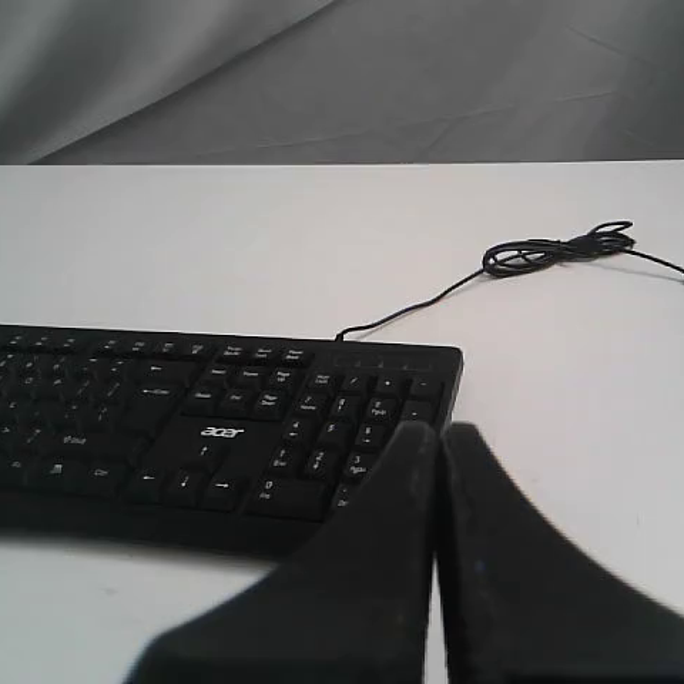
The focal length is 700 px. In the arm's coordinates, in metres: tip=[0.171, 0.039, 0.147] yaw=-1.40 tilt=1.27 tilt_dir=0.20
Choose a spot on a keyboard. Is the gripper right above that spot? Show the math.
Keyboard: at (185, 428)
Where the gripper would land: below the picture
Error right in the picture: about -0.143 m
Error up in the picture: about 0.184 m
Picture right, in the arm's axes = (cos(yaw), sin(yaw)) = (cos(-1.40), sin(-1.40)) = (0.170, -0.985)
Picture up, in the arm's axes = (-sin(yaw), cos(yaw)) = (0.985, 0.170)
Move = error right * picture right + error up * picture up = -0.143 * (0.170, -0.985) + 0.184 * (0.985, 0.170) = (0.157, 0.172) m
Goal = tip + move = (0.171, 0.039) + (0.157, 0.172) = (0.328, 0.211) m
Length of the move = sqrt(0.157^2 + 0.172^2) = 0.233 m
Lined up (within 0.02 m)? 0.233 >= 0.02, so no
